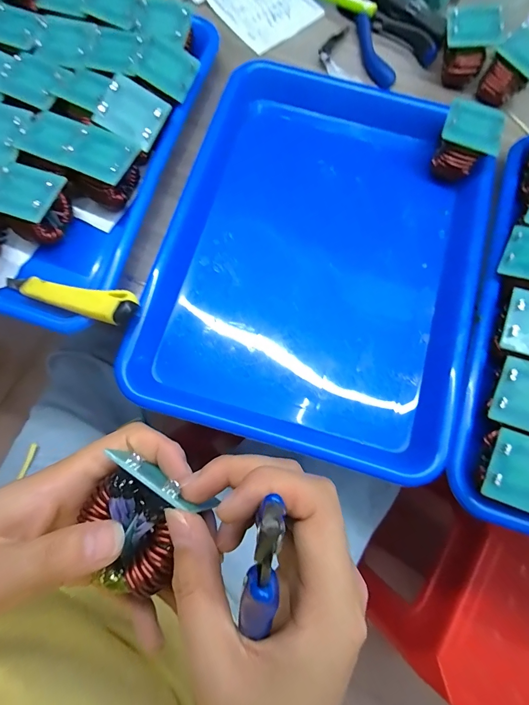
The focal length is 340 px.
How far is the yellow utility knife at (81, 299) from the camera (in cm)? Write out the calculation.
Edges: (9, 286), (138, 305)
Physical size across the view ≈ 10.4 cm
Size in the image = √((138 - 9)² + (305 - 286)²) = 130 px
Depth = focal length · physical size / size in the image = 340 · 10.4 / 130 = 27.2 cm
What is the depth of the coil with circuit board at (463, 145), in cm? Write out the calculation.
Edges: (474, 100), (446, 181)
Physical size across the view ≈ 7.5 cm
Size in the image = √((474 - 446)² + (181 - 100)²) = 86 px
Depth = focal length · physical size / size in the image = 340 · 7.5 / 86 = 29.7 cm
